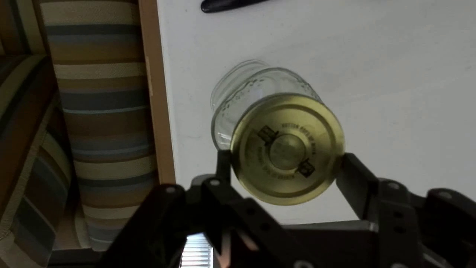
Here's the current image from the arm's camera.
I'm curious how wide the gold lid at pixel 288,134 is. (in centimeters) About 6.4 cm across.
